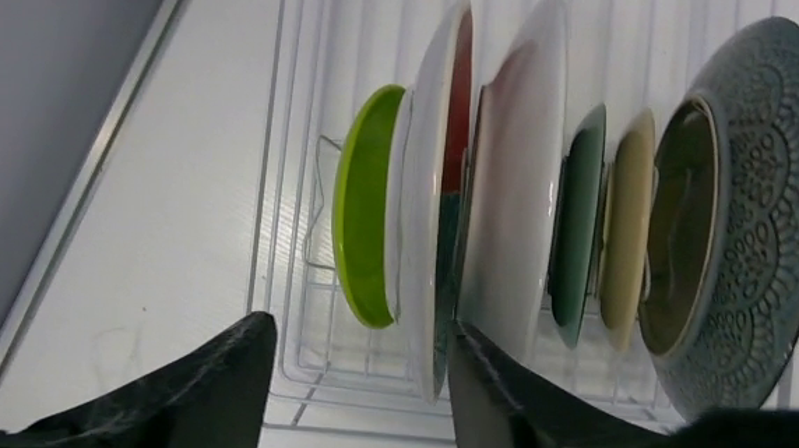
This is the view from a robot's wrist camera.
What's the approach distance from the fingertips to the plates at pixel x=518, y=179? That'd be 0.081 m.
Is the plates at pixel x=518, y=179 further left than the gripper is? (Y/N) N
